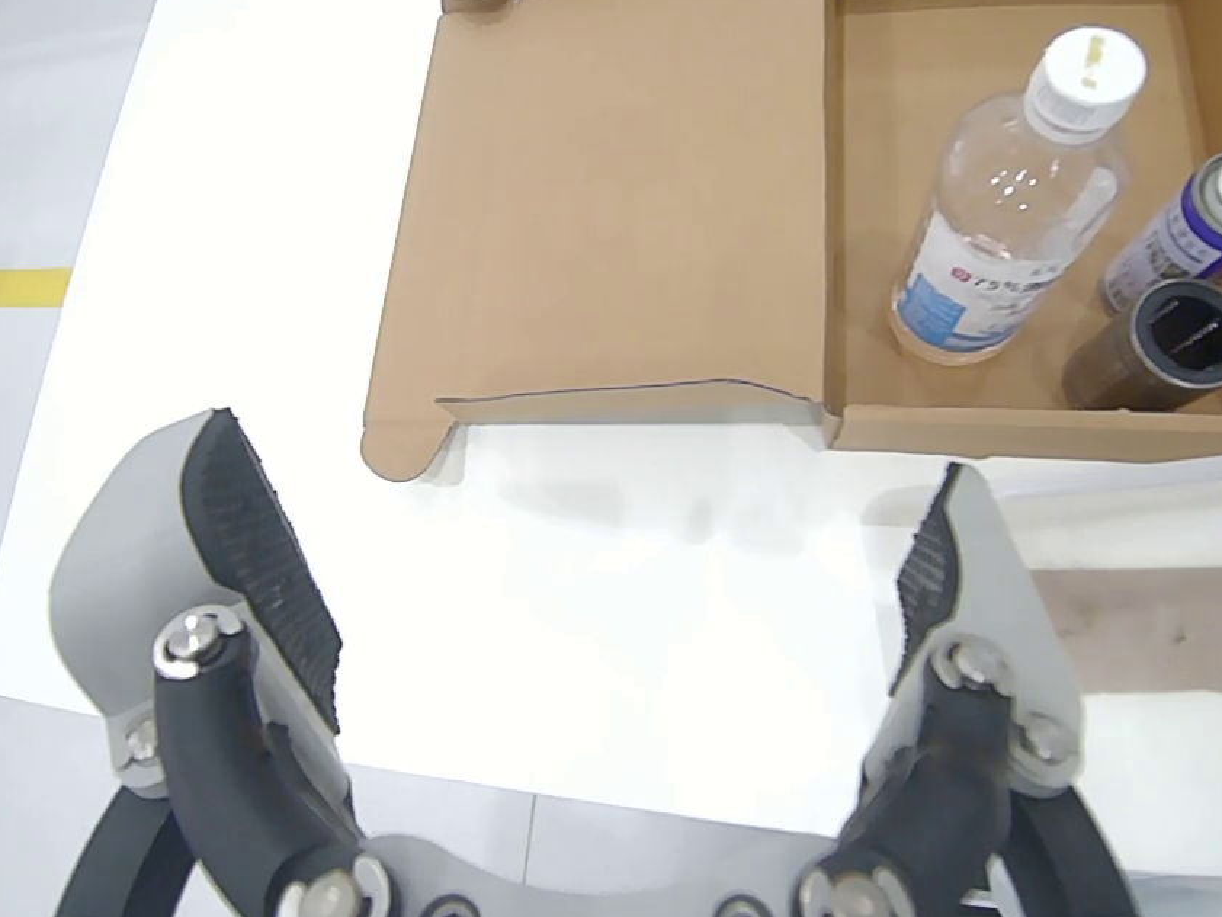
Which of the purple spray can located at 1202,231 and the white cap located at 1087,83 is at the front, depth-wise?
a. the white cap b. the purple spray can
a.
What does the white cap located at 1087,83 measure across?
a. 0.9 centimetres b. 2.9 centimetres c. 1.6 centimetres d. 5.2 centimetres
b.
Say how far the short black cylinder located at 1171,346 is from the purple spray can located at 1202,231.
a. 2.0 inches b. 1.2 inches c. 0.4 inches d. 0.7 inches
a.
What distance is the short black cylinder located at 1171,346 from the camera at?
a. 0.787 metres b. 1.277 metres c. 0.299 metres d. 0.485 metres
c.
